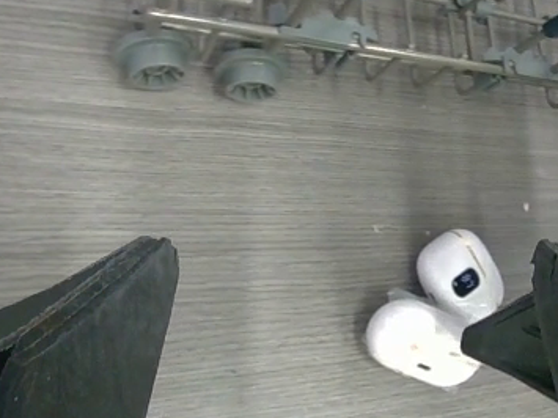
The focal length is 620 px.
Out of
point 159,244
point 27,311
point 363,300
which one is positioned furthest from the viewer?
point 363,300

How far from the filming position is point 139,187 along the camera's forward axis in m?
0.30

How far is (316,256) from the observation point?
32.8cm

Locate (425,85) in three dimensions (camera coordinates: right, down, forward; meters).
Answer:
(0.090, -0.076, 0.371)

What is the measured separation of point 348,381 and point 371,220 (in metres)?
0.09

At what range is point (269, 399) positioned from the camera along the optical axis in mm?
308

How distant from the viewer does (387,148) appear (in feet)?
1.16

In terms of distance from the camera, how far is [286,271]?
1.056 ft

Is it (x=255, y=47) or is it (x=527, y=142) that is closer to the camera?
(x=255, y=47)

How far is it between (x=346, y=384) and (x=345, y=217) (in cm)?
8.8

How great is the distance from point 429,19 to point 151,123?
0.613 ft

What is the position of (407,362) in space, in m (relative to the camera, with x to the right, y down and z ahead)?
(0.066, 0.078, 0.313)

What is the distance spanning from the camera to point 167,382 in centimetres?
29.5

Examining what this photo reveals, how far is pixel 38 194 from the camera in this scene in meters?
0.29

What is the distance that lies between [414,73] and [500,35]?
0.08 m

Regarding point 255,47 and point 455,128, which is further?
point 455,128

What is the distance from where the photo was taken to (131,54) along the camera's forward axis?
0.29 metres

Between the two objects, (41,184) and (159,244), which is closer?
(159,244)

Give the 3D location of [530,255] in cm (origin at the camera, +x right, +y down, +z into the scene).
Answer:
(16.0, 3.0, 37.7)

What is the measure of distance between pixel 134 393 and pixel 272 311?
188 mm

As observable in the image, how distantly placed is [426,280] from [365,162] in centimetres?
7.5

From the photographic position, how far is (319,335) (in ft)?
1.06

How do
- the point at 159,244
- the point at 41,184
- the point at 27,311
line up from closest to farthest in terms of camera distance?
the point at 27,311 → the point at 159,244 → the point at 41,184
